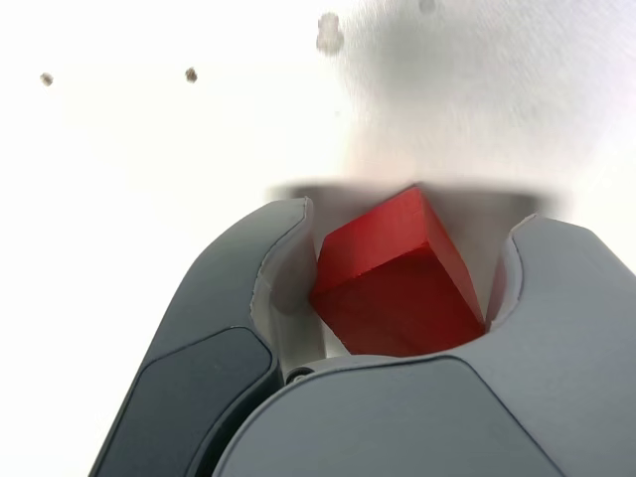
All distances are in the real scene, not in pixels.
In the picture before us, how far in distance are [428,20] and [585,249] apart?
0.080 m

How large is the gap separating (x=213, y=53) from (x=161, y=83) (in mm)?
23

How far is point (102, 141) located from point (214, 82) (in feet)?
0.178

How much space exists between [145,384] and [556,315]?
0.238 feet

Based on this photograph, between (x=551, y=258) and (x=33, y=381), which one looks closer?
(x=551, y=258)

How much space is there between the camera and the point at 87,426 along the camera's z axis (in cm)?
25.2

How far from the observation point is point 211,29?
0.127m

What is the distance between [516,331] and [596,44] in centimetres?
9.9

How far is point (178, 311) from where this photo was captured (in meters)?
0.082

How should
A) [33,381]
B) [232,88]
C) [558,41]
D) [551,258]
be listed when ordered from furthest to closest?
[33,381] > [232,88] > [558,41] > [551,258]

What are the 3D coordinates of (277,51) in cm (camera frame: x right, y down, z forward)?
(-1.2, -6.2, 12.6)

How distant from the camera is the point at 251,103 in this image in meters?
0.136

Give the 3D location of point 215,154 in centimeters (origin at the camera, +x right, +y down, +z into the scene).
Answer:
(-3.8, -3.2, 14.7)

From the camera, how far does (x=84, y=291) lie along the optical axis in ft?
0.633

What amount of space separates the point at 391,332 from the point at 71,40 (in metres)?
0.149

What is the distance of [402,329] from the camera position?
121mm

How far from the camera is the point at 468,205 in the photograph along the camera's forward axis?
14.1 cm

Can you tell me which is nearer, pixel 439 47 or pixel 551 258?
pixel 551 258

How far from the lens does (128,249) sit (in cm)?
17.6

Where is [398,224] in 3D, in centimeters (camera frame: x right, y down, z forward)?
(2.6, -0.5, 12.0)

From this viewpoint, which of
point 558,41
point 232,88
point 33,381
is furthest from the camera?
point 33,381

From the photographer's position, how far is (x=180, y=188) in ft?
0.514
